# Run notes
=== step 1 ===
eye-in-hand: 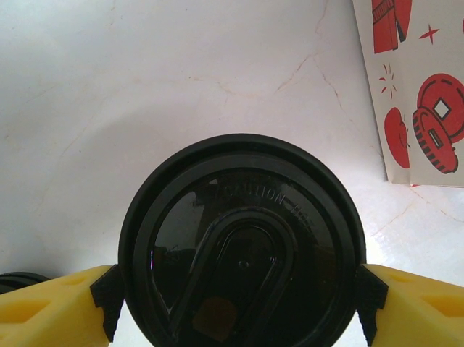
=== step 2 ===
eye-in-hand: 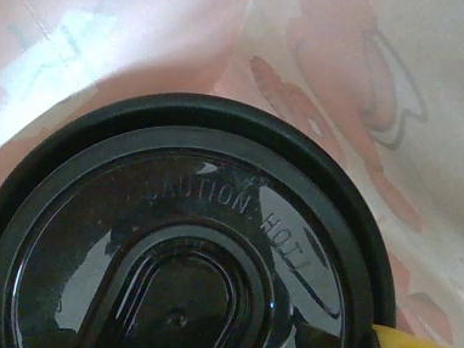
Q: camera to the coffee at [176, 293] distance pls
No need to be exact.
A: 0.09 m
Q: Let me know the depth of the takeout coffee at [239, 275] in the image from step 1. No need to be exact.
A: 0.09 m
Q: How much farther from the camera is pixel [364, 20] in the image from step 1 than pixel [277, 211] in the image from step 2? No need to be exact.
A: 0.11 m
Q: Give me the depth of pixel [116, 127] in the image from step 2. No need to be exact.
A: 0.09 m
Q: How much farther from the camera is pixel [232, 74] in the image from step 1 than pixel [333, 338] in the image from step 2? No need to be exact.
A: 0.13 m
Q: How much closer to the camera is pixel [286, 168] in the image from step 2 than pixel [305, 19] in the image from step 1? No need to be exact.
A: 0.12 m
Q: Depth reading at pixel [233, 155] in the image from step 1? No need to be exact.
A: 0.09 m
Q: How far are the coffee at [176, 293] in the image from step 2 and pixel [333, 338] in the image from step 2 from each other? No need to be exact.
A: 0.03 m
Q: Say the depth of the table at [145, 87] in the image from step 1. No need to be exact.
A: 0.22 m
